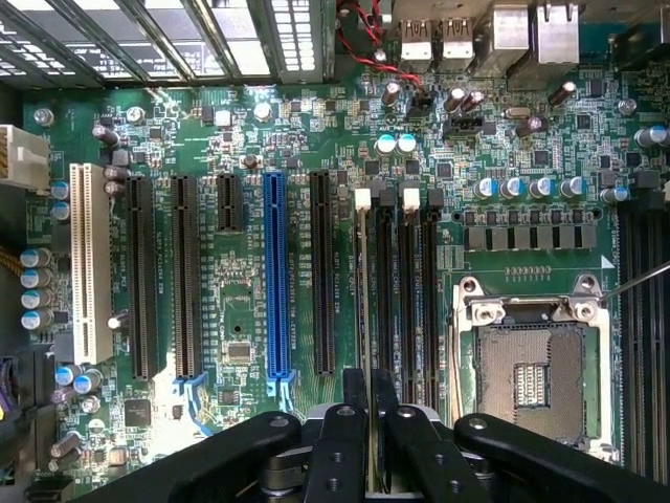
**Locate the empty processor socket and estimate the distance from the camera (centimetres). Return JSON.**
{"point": [534, 367], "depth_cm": 19.0}

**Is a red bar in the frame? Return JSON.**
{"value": false}

